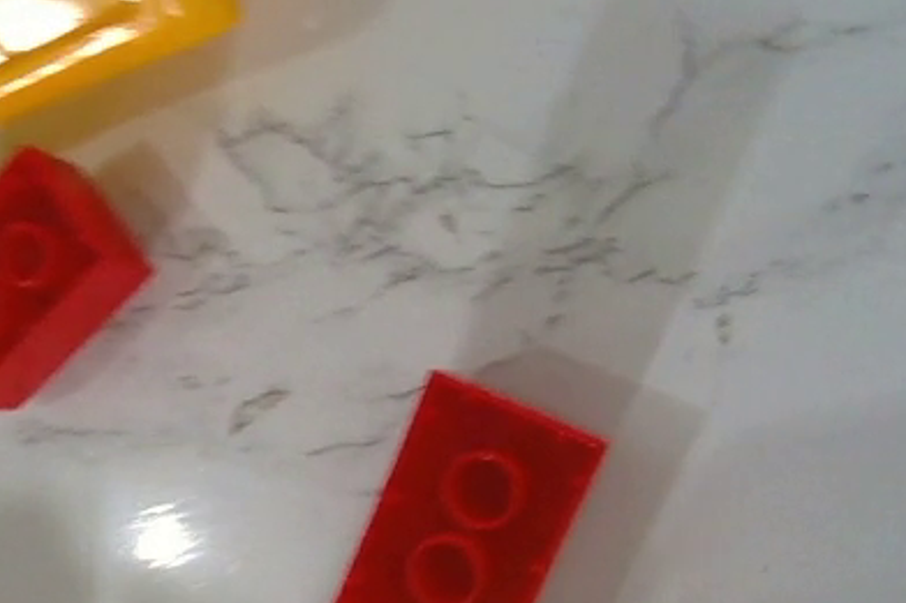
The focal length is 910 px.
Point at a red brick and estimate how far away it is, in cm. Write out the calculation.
Position in the image: (474, 525)
Edges: (382, 492), (548, 569)
Size in the image = √((548 − 382)² + (569 − 492)²) = 183 px
Physical size ≈ 3.1 cm
Distance from the camera = focal length × physical size / size in the image = 910 × 3.1 / 183 = 15.4 cm
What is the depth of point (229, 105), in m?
0.192
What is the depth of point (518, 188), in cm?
17.1
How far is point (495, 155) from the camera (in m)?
0.173
